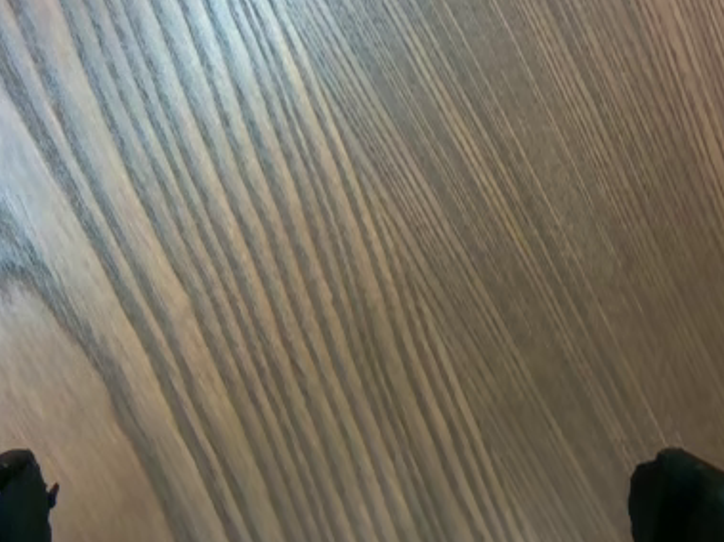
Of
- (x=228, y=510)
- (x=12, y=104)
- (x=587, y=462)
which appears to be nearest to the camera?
(x=12, y=104)

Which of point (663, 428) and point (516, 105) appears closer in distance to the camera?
point (516, 105)

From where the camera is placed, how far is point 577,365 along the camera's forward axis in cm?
23.5

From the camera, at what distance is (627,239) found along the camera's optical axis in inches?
9.22

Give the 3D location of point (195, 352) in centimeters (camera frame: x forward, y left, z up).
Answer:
(21.0, 5.7, -2.8)

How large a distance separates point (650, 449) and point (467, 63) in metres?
0.163

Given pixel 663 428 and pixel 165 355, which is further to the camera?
pixel 663 428

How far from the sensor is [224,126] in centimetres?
20.6

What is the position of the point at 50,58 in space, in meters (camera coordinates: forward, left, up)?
(0.195, 0.100, 0.068)

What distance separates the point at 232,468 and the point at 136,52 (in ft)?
0.472

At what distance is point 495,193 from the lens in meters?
0.224

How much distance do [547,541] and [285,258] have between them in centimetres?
14.8

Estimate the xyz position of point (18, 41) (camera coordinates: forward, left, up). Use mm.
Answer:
(193, 109, 73)

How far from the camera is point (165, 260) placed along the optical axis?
20.6 cm

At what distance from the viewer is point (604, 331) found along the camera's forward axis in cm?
23.6

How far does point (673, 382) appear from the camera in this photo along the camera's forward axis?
243 mm

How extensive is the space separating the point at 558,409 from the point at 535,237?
0.066m

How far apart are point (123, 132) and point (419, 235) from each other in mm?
105

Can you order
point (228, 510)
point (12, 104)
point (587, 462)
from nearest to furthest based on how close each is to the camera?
point (12, 104) → point (228, 510) → point (587, 462)

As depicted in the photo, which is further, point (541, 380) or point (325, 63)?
point (541, 380)

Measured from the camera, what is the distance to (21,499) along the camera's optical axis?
89 millimetres

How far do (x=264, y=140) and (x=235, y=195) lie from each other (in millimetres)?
21

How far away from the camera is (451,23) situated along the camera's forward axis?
21.6cm
